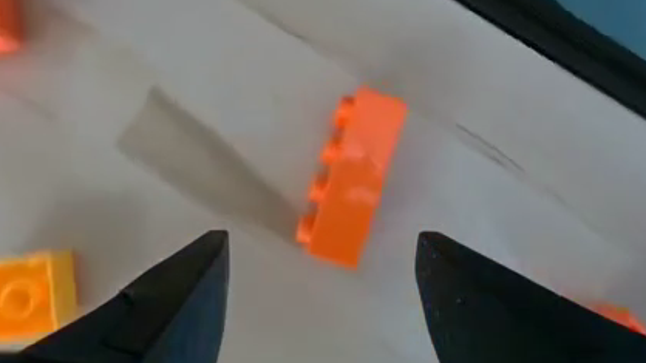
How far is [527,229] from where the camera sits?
0.223 metres

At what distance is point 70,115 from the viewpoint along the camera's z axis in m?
0.213

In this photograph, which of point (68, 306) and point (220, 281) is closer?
point (220, 281)

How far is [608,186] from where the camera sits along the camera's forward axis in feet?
0.747

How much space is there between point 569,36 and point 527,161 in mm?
60

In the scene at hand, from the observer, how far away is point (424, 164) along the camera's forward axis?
0.726 ft

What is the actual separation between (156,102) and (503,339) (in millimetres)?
181

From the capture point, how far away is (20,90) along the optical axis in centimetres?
21.2

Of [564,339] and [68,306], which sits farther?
[68,306]

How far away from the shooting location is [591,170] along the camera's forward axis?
0.227 metres

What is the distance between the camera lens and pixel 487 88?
0.738 ft

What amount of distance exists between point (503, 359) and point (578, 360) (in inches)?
0.64

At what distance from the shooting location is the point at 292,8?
0.222 metres

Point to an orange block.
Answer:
(351, 176)

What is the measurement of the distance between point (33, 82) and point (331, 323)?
0.555ft

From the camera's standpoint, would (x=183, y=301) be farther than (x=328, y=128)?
No

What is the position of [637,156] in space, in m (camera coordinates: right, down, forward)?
(0.138, -0.011, 0.229)

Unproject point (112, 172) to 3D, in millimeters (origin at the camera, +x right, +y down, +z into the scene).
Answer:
(-93, -4, 213)
